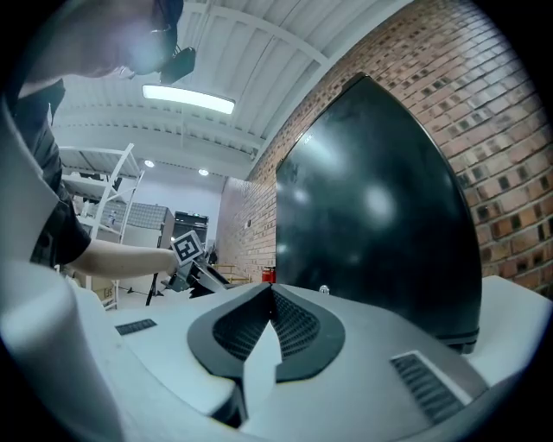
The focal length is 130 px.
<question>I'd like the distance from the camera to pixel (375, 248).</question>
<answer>13.8 centimeters</answer>
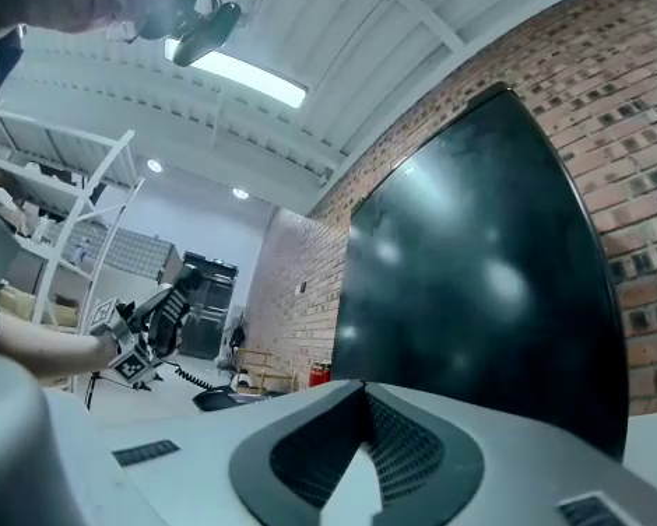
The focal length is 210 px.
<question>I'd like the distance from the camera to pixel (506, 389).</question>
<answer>10.5 centimeters</answer>
